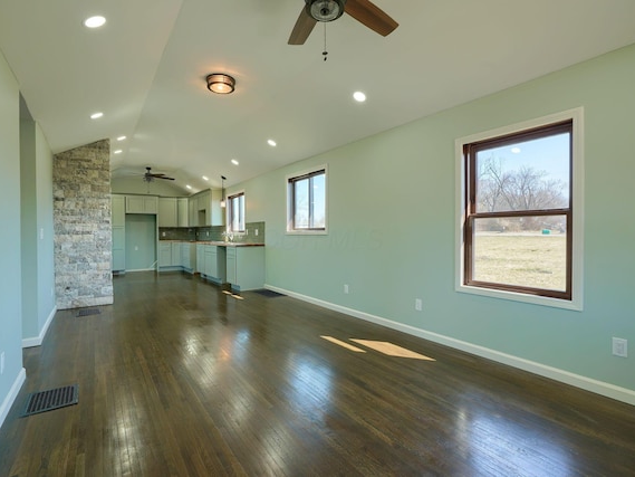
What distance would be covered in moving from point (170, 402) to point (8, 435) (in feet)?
2.94

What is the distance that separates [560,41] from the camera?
250cm

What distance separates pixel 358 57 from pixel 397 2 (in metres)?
0.70

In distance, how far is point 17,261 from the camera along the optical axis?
2.54 m

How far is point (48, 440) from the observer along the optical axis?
6.38 ft

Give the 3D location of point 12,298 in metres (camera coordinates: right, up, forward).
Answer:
(-2.20, -0.44, 2.40)

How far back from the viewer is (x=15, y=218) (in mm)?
2502

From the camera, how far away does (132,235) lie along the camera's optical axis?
10.4 m

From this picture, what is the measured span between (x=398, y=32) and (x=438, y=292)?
98.2 inches

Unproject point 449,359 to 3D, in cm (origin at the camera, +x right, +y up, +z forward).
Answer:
(123, -113, 320)

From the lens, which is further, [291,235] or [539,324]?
[291,235]

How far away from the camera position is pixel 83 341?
3.74 meters

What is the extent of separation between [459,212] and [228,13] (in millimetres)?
2731

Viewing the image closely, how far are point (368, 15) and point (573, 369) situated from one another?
2960 millimetres

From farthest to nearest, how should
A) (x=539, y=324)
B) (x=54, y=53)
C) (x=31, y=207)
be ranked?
1. (x=31, y=207)
2. (x=539, y=324)
3. (x=54, y=53)

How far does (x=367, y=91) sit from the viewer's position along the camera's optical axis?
363 cm

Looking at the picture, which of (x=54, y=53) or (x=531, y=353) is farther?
(x=531, y=353)

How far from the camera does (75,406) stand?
7.67ft

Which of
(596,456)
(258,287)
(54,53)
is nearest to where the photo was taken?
(596,456)

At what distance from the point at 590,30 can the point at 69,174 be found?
21.2ft

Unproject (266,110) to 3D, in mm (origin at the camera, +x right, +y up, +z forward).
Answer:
(-723, 1794, 4722)

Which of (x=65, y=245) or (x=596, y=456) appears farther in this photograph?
(x=65, y=245)

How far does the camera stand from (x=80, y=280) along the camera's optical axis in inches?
212
